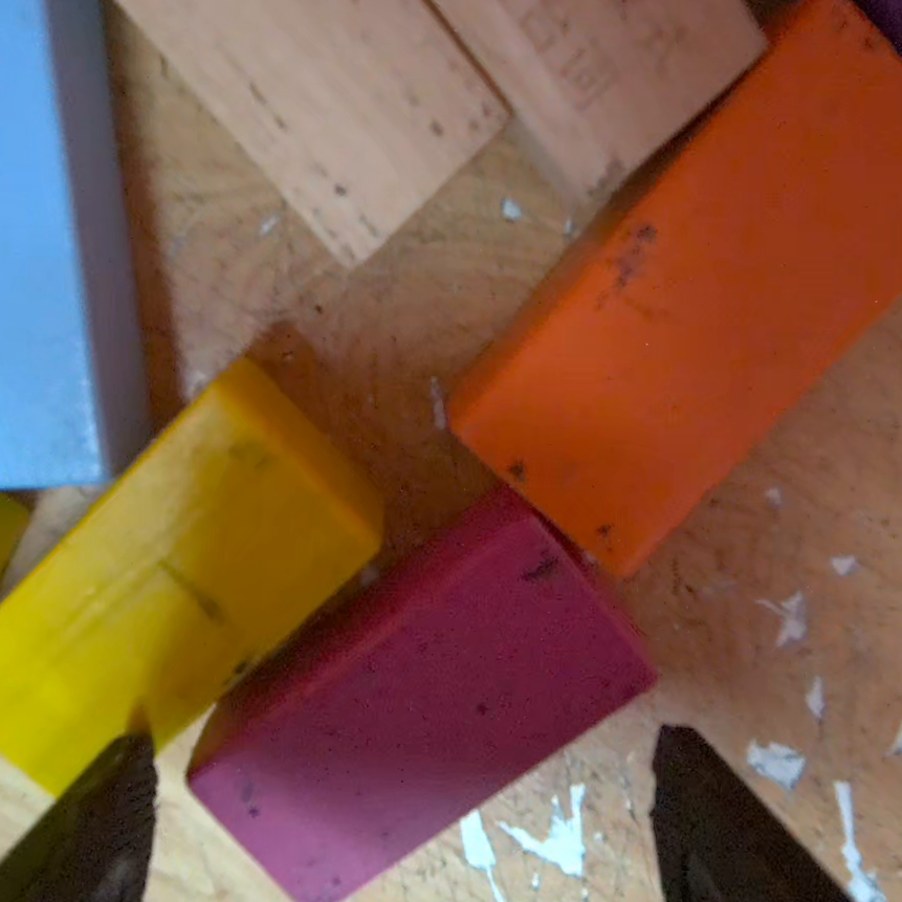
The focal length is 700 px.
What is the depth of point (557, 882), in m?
0.118
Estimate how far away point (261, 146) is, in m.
0.079
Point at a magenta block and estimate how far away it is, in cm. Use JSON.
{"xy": [488, 653], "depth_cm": 8.8}
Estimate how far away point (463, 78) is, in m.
0.077
